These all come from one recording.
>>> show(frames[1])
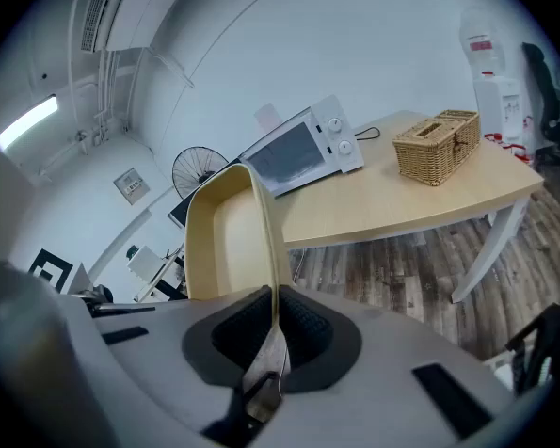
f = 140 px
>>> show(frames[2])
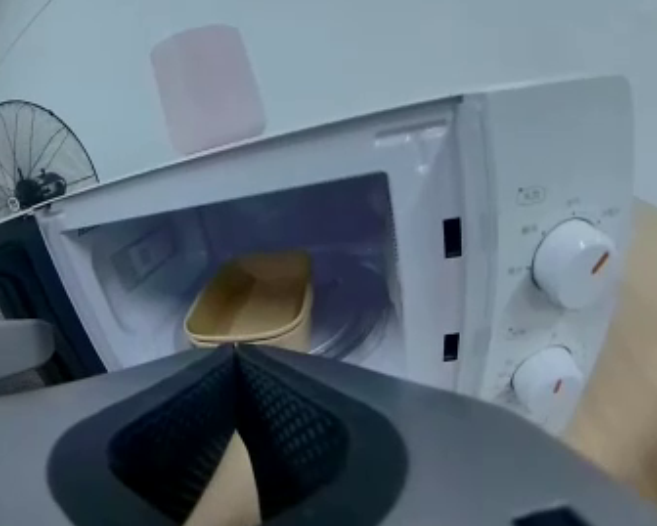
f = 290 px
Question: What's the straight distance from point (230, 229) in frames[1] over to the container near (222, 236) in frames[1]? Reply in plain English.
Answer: Around 16 mm, point to point.

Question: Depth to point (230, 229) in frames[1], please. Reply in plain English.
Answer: That's 184 mm.

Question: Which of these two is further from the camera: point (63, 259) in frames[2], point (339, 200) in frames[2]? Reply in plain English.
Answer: That's point (339, 200) in frames[2].

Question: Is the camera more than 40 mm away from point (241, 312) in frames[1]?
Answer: Yep.

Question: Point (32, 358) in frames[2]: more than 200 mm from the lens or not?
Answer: Nope.

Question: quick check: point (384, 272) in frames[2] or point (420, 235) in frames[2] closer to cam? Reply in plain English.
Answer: Looks like point (420, 235) in frames[2].

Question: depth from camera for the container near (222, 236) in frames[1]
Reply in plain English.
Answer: Depth: 186 mm.

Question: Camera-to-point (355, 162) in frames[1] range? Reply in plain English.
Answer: Point (355, 162) in frames[1] sits about 445 mm away.

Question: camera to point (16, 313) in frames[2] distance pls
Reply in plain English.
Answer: That's 175 mm.

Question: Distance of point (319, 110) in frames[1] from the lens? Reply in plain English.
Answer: Approximately 365 mm.

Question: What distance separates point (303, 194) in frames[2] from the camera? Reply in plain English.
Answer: 453 mm, roughly.

